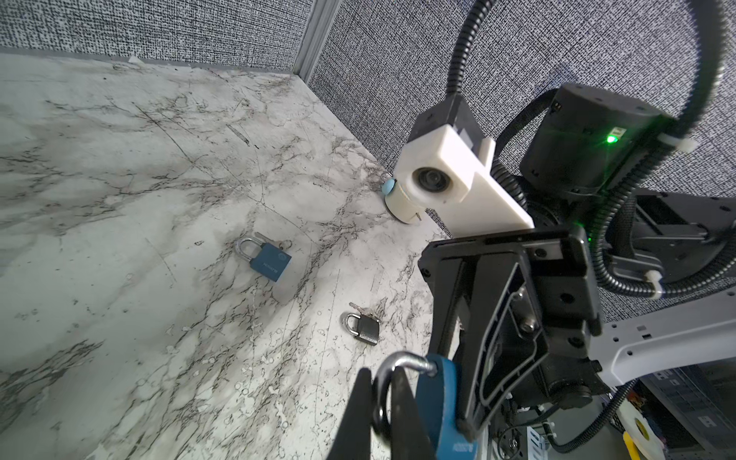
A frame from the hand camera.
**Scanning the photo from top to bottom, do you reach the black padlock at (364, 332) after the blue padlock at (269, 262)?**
yes

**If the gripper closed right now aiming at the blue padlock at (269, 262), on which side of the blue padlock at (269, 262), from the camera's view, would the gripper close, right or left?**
right

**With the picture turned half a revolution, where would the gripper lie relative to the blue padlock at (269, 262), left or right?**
left

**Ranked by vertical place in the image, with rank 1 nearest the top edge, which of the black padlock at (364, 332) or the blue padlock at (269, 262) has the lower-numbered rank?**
the blue padlock

